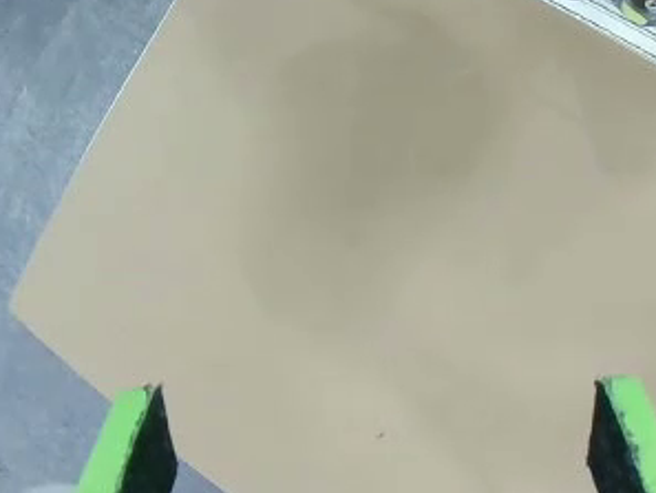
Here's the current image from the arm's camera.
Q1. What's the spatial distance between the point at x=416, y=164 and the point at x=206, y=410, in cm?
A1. 24.7

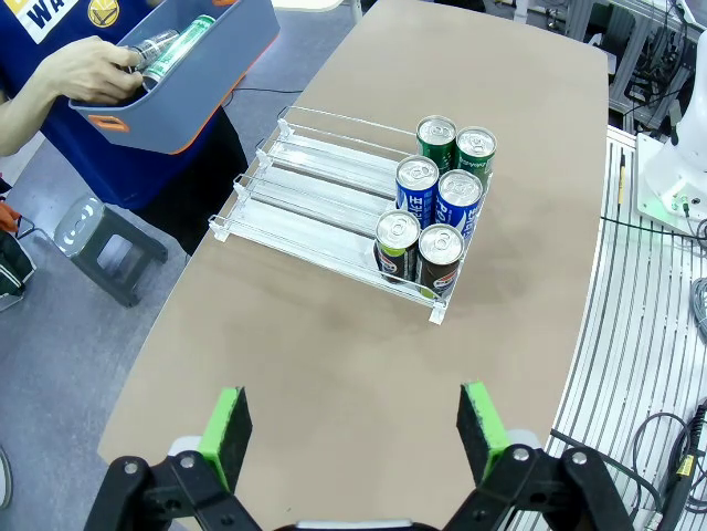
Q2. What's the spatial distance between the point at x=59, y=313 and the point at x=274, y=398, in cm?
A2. 178.2

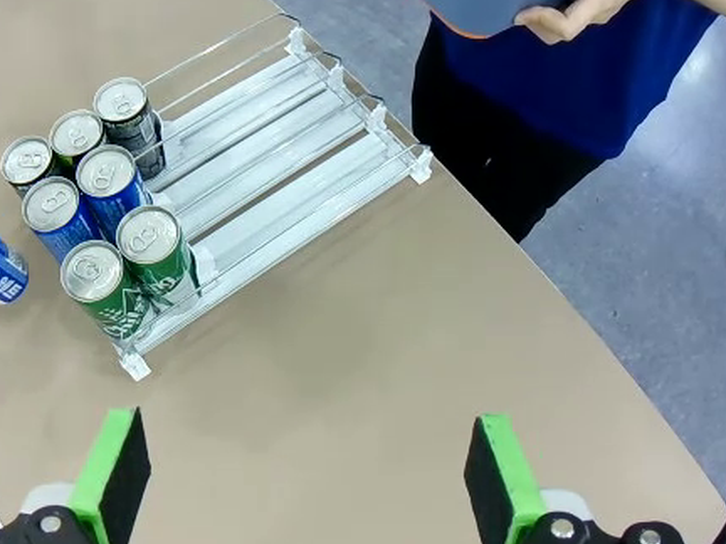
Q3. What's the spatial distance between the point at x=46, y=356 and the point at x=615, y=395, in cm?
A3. 58.0

